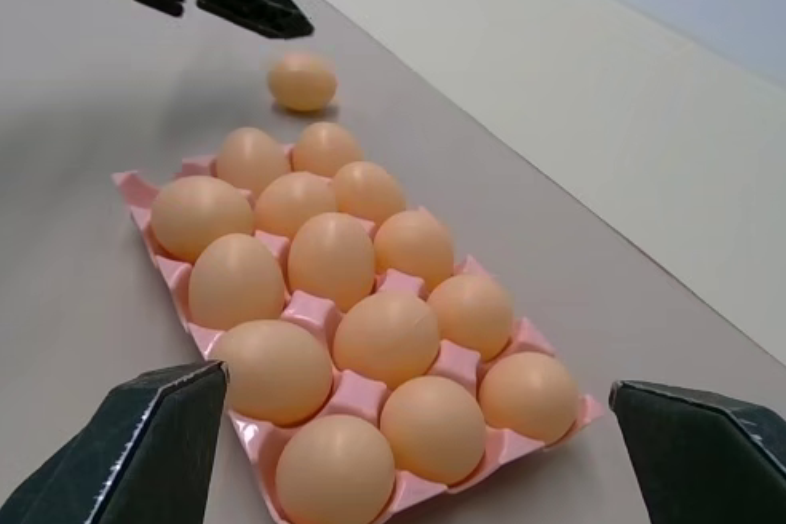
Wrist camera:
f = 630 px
Prompt: is the loose egg left or right of the pale pink carton seen at (136, 186) in this picture?
Response: right

Prompt: Would the loose egg be too wide to fit between fingers spread 0.02 metres apart?
Response: yes

Prompt: To put the loose egg at the pale pink carton seen at (136, 186), which way in the frame must it move? Answer with up or down.
Response: down

